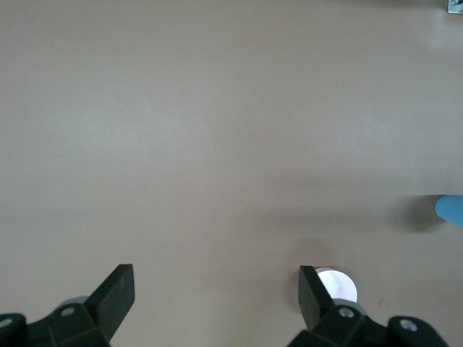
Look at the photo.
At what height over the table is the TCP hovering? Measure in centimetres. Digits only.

46.0

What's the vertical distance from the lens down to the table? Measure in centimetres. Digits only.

61.8

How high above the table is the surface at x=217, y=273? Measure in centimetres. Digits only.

0.0

